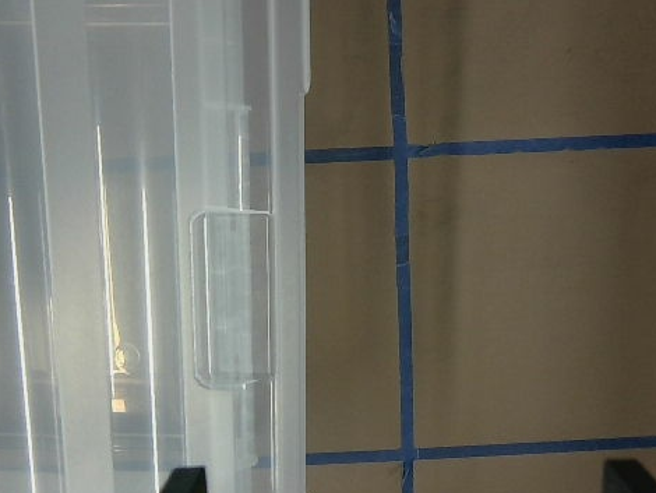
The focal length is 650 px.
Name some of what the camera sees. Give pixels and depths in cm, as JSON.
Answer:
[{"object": "table", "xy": [560, 302], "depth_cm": 49.0}]

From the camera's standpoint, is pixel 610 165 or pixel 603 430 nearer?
pixel 610 165

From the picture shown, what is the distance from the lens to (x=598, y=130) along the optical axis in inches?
18.36

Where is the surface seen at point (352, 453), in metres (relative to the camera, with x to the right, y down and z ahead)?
(0.019, 0.164, 0.515)

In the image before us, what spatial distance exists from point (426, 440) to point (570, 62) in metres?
0.31

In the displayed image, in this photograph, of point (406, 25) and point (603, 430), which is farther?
point (603, 430)

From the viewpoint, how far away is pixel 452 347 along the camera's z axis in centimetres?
49.8

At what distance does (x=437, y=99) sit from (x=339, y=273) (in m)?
0.14

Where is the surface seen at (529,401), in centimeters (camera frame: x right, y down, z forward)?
(15.8, 12.2, 50.5)

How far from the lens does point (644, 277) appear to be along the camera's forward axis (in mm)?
486

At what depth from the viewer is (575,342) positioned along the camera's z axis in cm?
49.6

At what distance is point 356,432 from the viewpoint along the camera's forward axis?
1.676ft

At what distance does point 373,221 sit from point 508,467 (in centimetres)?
22.7

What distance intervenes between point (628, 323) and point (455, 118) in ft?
0.68

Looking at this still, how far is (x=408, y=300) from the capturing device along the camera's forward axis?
1.613ft

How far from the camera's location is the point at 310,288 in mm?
490

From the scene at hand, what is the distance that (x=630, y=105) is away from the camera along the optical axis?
0.46 m
